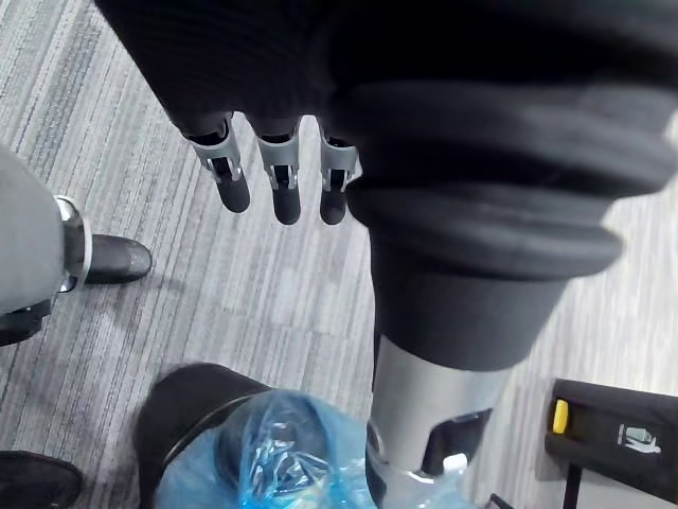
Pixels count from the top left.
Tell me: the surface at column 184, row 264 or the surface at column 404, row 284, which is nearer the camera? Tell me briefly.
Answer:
The surface at column 404, row 284 is the nearer one.
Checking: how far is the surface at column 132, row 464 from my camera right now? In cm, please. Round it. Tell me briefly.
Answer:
46 centimetres, roughly.
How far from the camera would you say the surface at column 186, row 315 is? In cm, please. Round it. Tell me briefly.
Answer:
I'd estimate 50 centimetres.
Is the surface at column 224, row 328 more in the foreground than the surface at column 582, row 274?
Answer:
No.
